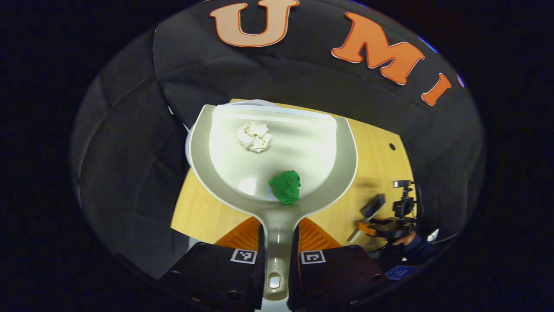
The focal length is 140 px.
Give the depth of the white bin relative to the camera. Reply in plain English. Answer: I'd say 12.2 centimetres.
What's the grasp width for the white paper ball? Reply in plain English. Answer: 3.8 centimetres
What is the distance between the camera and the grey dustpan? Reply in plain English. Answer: Somewhere near 16.5 centimetres.
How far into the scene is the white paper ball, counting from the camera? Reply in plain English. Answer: Roughly 16.5 centimetres from the viewpoint.
